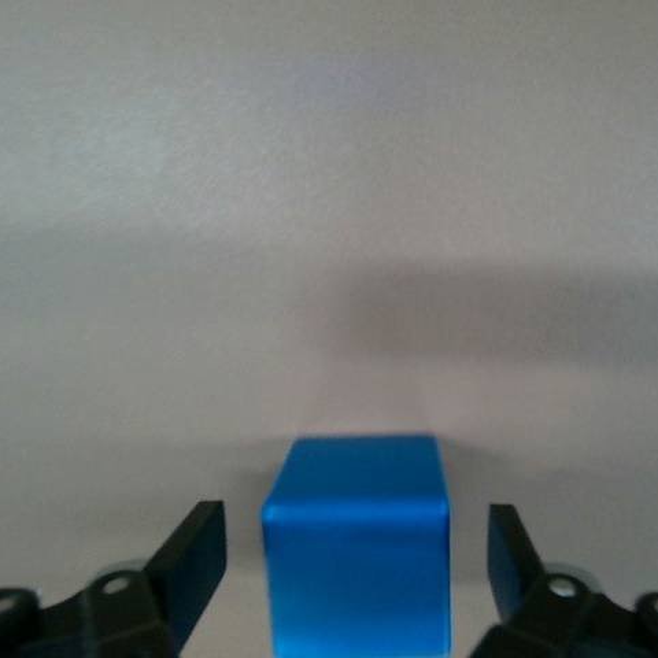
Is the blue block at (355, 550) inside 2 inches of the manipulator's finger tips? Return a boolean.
True

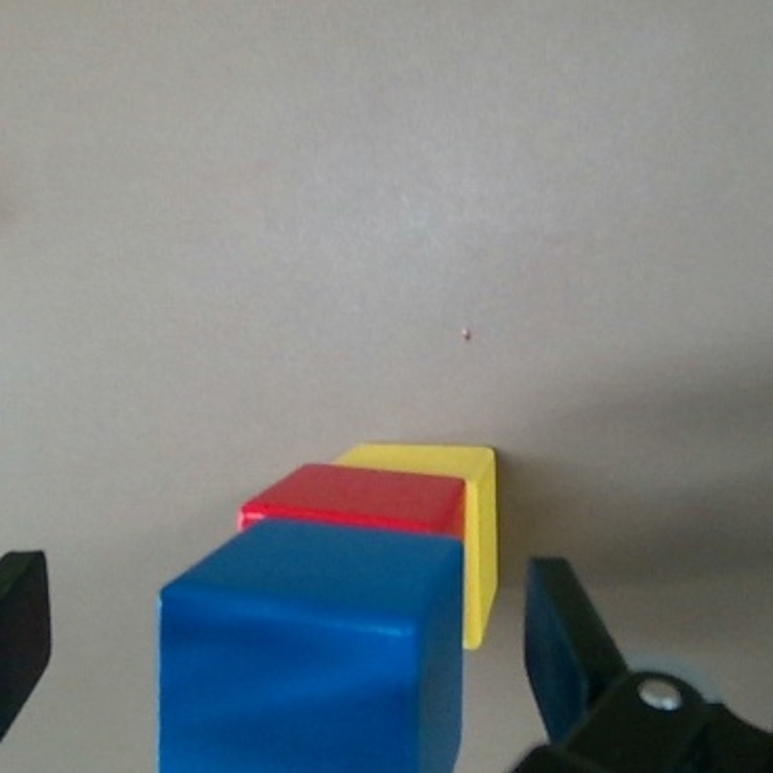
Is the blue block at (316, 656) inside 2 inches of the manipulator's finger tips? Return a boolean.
True

